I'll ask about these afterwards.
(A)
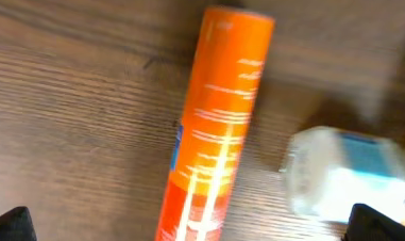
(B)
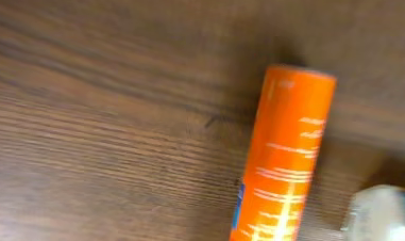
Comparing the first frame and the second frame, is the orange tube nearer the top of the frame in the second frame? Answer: no
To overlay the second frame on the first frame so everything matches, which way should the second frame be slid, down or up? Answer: up
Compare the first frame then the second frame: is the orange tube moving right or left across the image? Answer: right
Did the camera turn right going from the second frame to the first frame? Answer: yes
